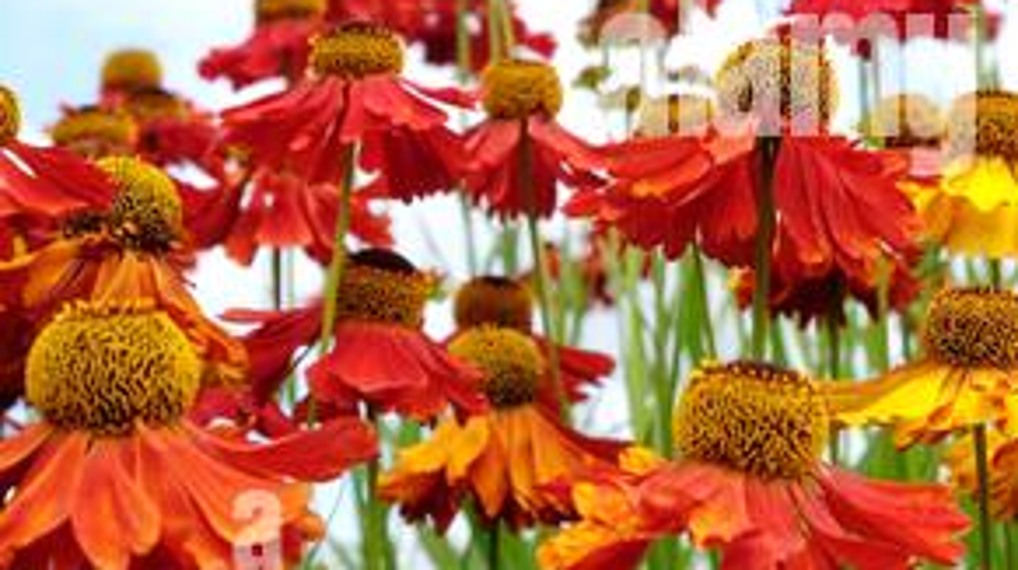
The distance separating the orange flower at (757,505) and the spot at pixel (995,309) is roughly nine centimetres.
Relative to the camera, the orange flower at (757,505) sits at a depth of forty-one centimetres.
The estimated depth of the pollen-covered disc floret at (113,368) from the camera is forty-four centimetres.
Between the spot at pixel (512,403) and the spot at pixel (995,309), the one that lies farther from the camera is the spot at pixel (512,403).
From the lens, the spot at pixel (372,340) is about fifty-two centimetres away.
